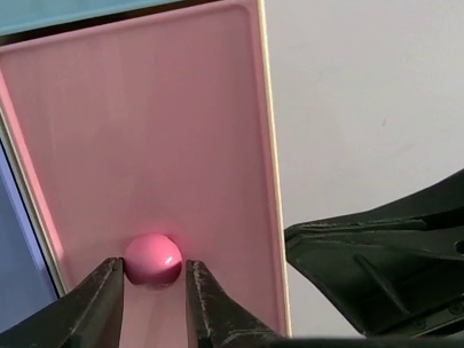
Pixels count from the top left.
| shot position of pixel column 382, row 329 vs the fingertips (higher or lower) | lower |
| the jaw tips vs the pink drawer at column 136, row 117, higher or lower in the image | lower |
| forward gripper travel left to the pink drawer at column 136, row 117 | 2cm |
